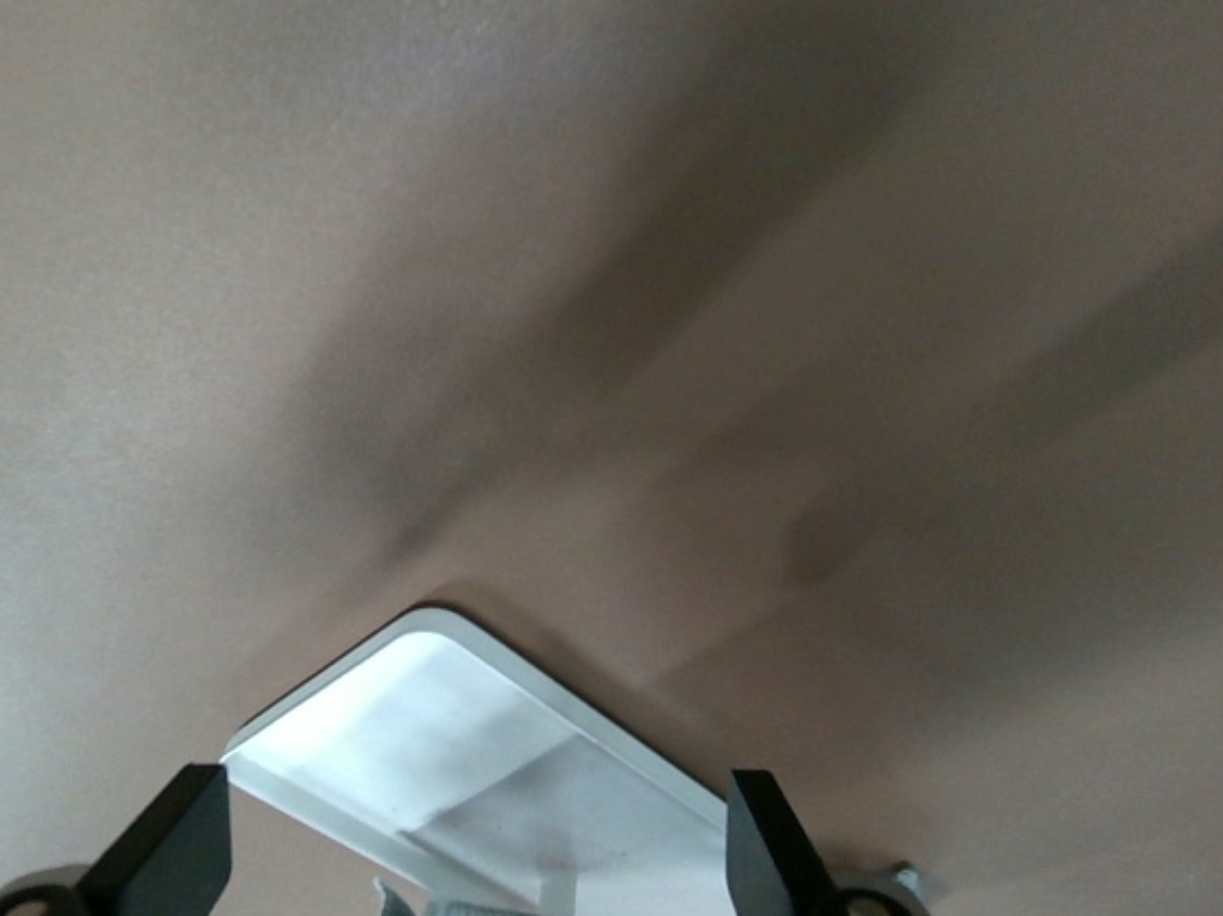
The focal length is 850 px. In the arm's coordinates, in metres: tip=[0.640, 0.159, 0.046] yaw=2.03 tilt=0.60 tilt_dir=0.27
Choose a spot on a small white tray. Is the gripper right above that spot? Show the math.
Small white tray: pixel (485, 773)
Spot straight below the gripper: (517, 586)
Gap right in the picture ~ -0.011 m
Gap up in the picture ~ -0.079 m
Picture right, in the arm's axes = (cos(yaw), sin(yaw)) = (cos(2.03), sin(2.03)) = (-0.443, 0.896)
Picture up, in the arm's axes = (-sin(yaw), cos(yaw)) = (-0.896, -0.443)
Move = gap right * picture right + gap up * picture up = -0.011 * (-0.443, 0.896) + (-0.079) * (-0.896, -0.443) = (0.076, 0.025) m
New position = tip + move = (0.640, 0.159) + (0.076, 0.025) = (0.716, 0.184) m
Length of the move = sqrt(0.076**2 + 0.025**2) = 0.080 m
Lined up (within 0.02 m)? 0.080 >= 0.02, so no
